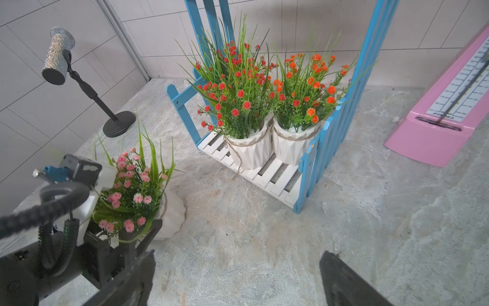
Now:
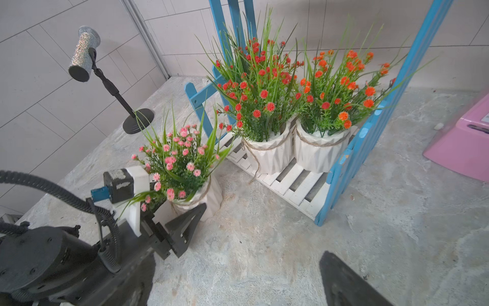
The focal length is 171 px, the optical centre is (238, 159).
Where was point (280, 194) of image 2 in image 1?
[262, 187]
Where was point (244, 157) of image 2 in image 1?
[228, 154]
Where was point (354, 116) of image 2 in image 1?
[321, 112]
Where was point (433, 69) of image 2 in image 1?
[391, 70]
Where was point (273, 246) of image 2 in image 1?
[257, 236]
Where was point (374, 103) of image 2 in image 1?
[335, 100]
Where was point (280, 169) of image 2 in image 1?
[261, 164]
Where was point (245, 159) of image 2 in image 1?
[228, 156]
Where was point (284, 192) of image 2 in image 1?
[266, 184]
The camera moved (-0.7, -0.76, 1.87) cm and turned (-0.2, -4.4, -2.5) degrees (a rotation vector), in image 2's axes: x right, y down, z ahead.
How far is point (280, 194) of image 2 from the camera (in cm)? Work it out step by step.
Match in image 1: (262, 187)
Lens distortion: small
With the camera's turn undone = (262, 187) rotated by (0.2, 4.4, 2.5) degrees = (274, 188)
Shift in x = 274 − 280 = -6 px, too small to triangulate
Depth ≈ 32.4 cm
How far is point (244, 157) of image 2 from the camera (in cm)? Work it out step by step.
Match in image 1: (228, 154)
Lens distortion: small
With the camera's turn undone = (228, 154) rotated by (0.2, 4.4, 2.5) degrees = (241, 153)
Shift in y = 153 − 157 = -4 px, too small to triangulate
Depth ≈ 39.6 cm
